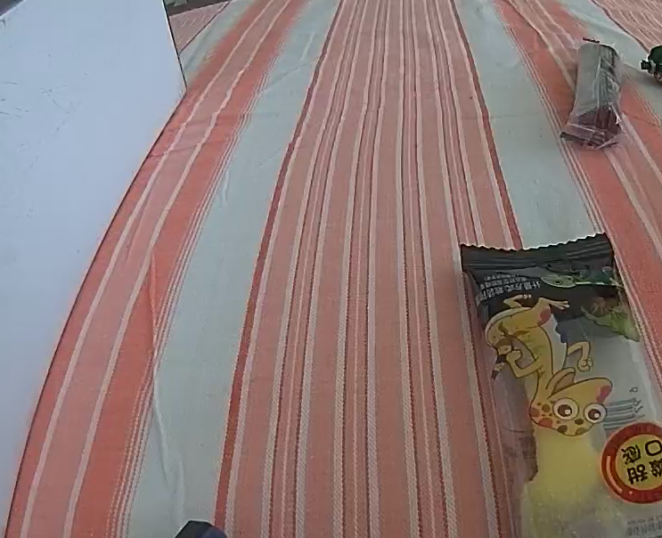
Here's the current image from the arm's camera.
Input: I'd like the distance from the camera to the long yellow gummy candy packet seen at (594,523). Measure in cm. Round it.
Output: Roughly 9cm.
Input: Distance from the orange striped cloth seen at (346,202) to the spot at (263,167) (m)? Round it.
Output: Roughly 0.05m.
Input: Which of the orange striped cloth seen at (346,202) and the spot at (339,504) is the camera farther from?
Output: The orange striped cloth seen at (346,202).
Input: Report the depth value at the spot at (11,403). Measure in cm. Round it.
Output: Roughly 14cm.
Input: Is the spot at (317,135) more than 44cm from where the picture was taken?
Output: No.
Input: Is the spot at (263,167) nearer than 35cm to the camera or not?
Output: Yes.
